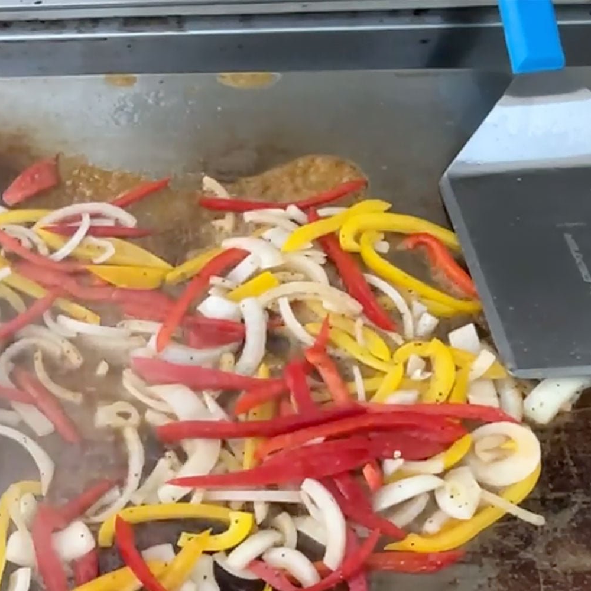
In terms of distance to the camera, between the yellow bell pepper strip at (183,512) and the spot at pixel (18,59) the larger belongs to the spot at pixel (18,59).
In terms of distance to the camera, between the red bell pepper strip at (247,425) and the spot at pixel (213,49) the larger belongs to the spot at pixel (213,49).
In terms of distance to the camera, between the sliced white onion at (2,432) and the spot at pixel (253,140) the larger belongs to the spot at pixel (253,140).
